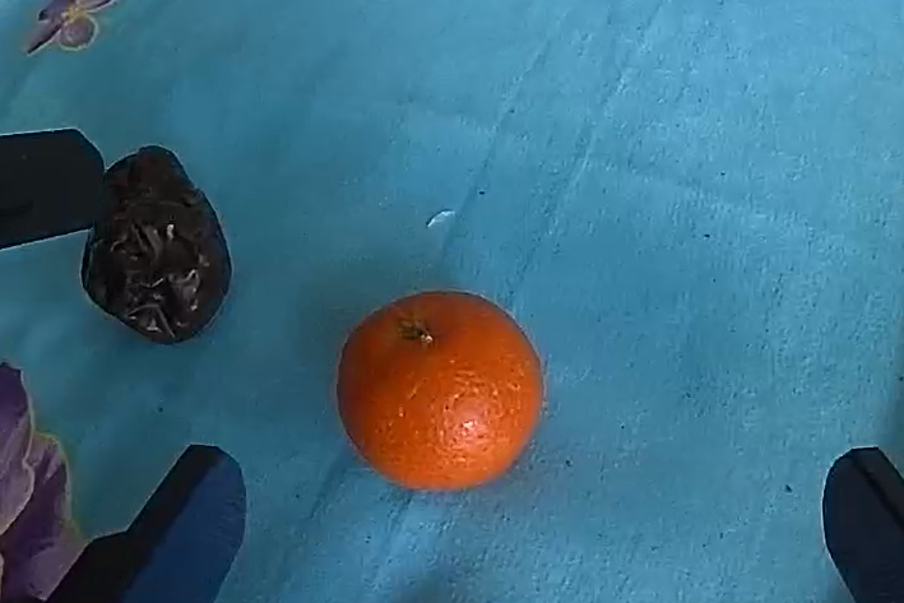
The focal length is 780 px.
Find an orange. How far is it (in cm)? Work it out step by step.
Location: (440, 388)
Edges: (335, 391), (543, 391)
Size in pixels = 543 - 335 = 208 px
Actual size ≈ 3.8 cm
Depth = focal length * actual size / size in pixels = 780 * 3.8 / 208 = 14.2 cm
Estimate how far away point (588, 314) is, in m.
0.168
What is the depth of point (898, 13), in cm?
20.4
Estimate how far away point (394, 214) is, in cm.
18.9
